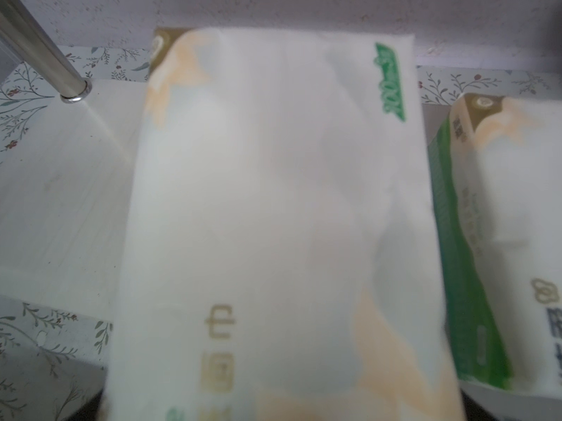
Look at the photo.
does the camera sit more than 0.1 meters from the shelf located at 47,174
(Y/N) -> Y
From the viewpoint of this shot, is the point at 484,52 under 0.2 meters away? (Y/N) -> N
Looking at this photo, what's the depth of the point at 493,122 in metres? -> 0.121
0.2 meters: is the point at 16,108 farther than that from the camera? (Y/N) -> Y
